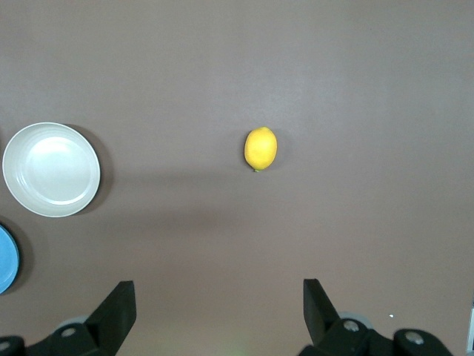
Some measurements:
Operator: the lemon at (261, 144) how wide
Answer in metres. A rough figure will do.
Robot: ~0.06 m
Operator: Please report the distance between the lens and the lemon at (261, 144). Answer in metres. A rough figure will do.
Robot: ~0.56 m
